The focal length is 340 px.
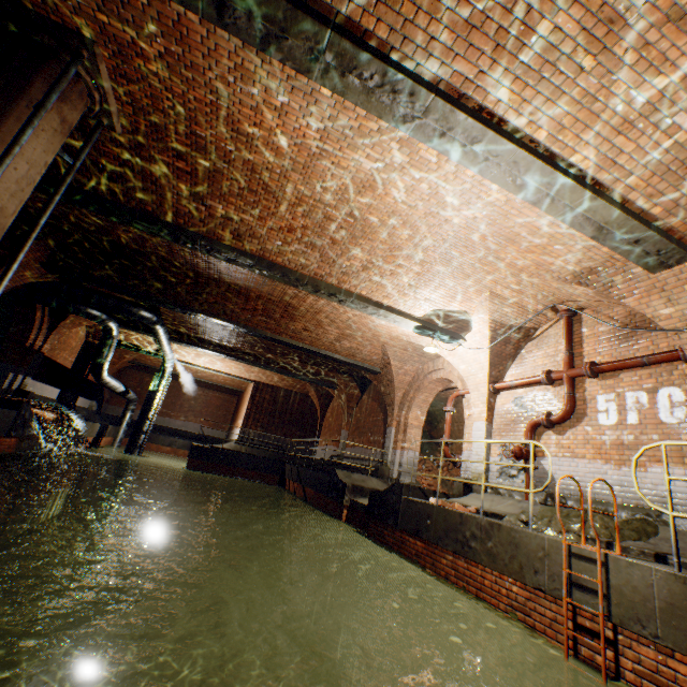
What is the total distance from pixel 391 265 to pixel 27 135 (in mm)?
6058

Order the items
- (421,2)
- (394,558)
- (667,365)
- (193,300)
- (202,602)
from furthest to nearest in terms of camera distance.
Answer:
1. (202,602)
2. (193,300)
3. (394,558)
4. (667,365)
5. (421,2)

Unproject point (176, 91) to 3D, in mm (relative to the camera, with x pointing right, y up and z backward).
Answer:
(-2356, 3552, -4848)

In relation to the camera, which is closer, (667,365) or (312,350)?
(667,365)

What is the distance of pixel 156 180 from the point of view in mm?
6539

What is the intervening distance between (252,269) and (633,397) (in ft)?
27.2

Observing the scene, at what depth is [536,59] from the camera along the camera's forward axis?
3.55m

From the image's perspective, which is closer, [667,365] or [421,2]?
[421,2]

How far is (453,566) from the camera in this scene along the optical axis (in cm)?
618

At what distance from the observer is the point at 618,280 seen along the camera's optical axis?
6129 mm

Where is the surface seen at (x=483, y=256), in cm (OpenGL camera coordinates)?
(279, 174, -684)

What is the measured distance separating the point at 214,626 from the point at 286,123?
14145mm

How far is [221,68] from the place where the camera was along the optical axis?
4270 millimetres

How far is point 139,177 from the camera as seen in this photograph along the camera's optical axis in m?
6.52

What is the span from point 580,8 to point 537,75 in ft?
1.82

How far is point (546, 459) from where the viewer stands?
24.8 ft

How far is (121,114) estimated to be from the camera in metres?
5.44

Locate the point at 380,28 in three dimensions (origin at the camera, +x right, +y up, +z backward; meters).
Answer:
(0.37, 3.19, -3.48)

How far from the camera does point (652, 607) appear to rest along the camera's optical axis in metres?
3.55

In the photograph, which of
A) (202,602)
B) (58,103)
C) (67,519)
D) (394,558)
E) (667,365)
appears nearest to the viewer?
(58,103)

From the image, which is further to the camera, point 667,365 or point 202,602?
point 202,602

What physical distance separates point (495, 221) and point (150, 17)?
5333 millimetres

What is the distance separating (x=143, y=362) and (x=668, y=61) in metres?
27.3
